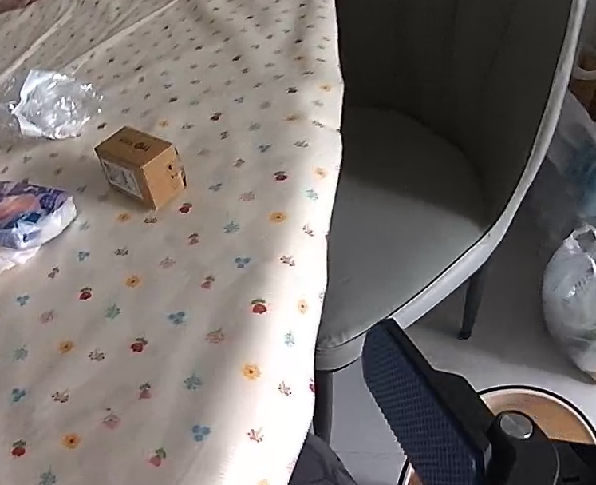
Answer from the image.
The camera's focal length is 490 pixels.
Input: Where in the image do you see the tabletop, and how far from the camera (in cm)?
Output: (136,356), 20.7 cm
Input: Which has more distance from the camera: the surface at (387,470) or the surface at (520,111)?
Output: the surface at (387,470)
